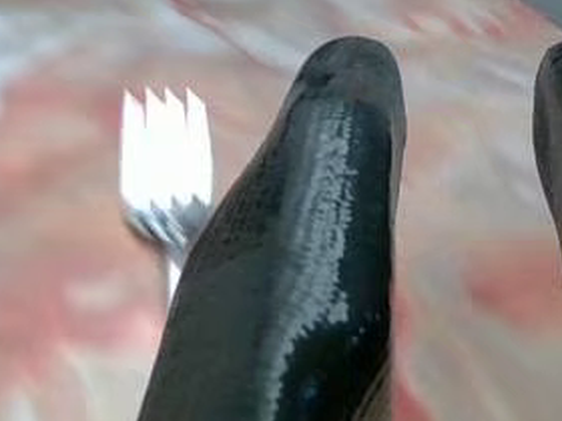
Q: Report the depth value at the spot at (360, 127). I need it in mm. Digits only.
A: 72
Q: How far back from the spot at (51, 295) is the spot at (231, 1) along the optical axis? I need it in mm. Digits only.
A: 213
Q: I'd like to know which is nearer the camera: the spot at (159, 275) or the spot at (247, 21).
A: spot at (159, 275)
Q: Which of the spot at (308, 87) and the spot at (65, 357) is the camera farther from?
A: spot at (65, 357)
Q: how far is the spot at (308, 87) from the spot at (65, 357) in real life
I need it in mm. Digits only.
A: 161
